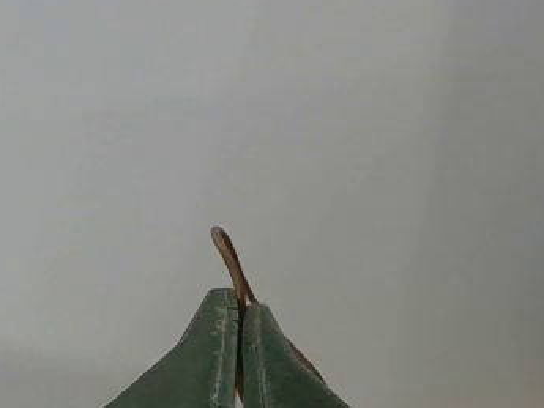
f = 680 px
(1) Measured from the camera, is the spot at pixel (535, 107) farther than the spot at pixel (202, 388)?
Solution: yes
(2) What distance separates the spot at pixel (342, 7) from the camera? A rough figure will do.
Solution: approximately 60 centimetres
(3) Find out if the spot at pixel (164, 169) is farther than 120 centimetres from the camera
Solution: no
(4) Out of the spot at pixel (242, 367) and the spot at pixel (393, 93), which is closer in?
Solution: the spot at pixel (242, 367)
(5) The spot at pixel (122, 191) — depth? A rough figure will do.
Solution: approximately 59 centimetres
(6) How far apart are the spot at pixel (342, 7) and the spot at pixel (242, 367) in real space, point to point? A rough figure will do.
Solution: approximately 53 centimetres
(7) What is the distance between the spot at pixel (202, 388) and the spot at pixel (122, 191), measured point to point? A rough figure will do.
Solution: approximately 51 centimetres
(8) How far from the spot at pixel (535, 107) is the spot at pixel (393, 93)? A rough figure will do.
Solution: approximately 14 centimetres
